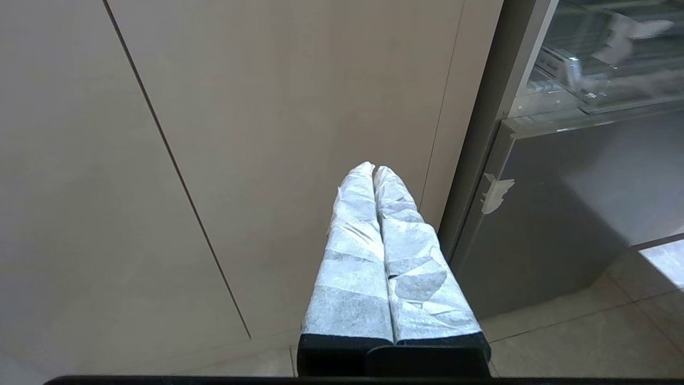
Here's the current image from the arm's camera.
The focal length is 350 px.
1. Is the cabinet doors @ (214, 133) less than 30 centimetres away from where the picture was taken?
no
2. How much extra distance from the camera does the surface at (526, 242) have compared with the surface at (167, 20)? A rough figure will do. Say it as you would aloud.
forty-four centimetres
3. Please tell me the depth of the surface at (669, 97) as seen from the camera. A rough figure will do. Say it as you would aloud.
sixty-nine centimetres
4. Which is nearest the camera out of the surface at (51, 38) and the surface at (173, 239)?
the surface at (51, 38)
5. what is distance between the cabinet doors @ (214, 133) and the surface at (669, 97)
A rough figure will do. Say it as you would aloud.
eighty-six centimetres
6. Determine the distance from the surface at (526, 242) to the surface at (167, 20). A rough figure will do. Say it as you would aloud.
eighty-five centimetres
7. Identify whichever of the surface at (28, 176) and the surface at (503, 273) lies farther from the camera.
the surface at (503, 273)
